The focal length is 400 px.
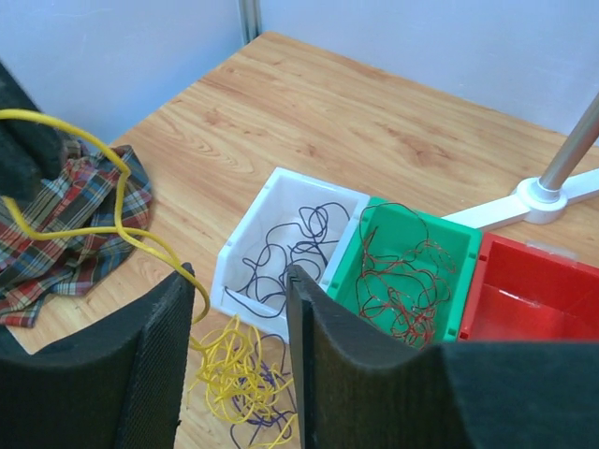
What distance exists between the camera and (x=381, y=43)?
71.1 centimetres

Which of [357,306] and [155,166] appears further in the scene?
[155,166]

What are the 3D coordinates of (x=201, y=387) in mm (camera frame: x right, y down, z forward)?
(-105, 175, 421)

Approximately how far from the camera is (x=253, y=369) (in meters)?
0.433

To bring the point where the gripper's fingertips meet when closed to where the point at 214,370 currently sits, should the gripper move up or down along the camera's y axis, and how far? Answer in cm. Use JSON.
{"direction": "down", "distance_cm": 14.1}

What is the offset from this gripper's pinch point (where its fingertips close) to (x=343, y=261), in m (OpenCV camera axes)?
(0.065, 0.019, 0.271)

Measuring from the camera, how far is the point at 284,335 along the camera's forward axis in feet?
1.376

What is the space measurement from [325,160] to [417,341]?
0.296 m

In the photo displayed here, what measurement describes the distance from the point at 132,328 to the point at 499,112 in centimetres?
71.1

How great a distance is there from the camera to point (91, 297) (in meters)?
0.482

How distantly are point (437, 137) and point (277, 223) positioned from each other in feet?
0.989

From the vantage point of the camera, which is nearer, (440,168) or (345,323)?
(345,323)

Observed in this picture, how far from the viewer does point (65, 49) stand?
55.0cm

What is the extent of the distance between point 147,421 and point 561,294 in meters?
0.477

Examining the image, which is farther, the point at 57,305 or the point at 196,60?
the point at 196,60

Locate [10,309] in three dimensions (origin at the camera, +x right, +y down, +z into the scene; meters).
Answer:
(-0.352, 0.104, 0.454)

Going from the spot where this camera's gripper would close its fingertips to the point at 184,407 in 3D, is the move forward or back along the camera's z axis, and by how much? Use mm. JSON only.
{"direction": "forward", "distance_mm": 262}

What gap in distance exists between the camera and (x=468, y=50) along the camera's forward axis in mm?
634

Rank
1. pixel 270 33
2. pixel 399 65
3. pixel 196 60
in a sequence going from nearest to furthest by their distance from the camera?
pixel 399 65 → pixel 196 60 → pixel 270 33

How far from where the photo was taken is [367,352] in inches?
2.86

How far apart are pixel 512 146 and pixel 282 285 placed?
408mm

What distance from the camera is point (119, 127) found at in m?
0.690

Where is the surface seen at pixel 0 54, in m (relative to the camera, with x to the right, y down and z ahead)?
(-0.392, -0.223, 0.484)

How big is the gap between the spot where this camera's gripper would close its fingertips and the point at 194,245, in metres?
0.397

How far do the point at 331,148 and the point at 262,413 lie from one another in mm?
392

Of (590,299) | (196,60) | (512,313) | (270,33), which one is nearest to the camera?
(590,299)

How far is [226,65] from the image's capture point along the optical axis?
2.525ft
